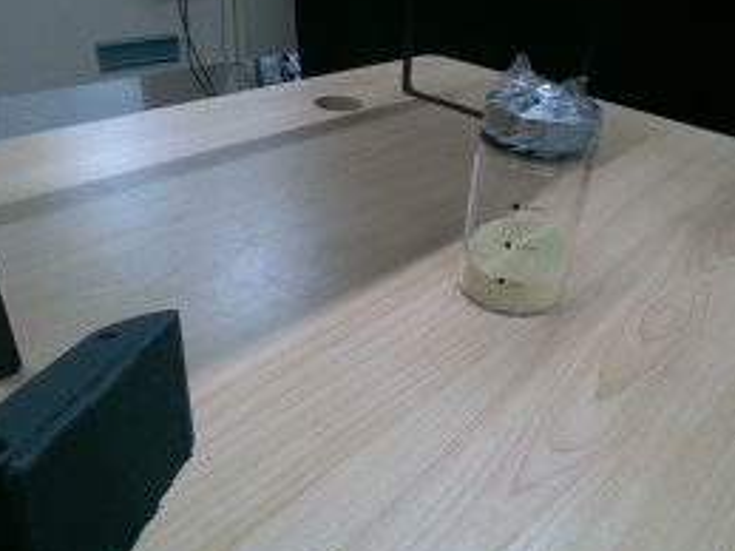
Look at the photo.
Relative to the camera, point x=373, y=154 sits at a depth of 53.2 cm.
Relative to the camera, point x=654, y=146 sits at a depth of 59.4 cm.
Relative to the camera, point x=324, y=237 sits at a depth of 40.4 cm.
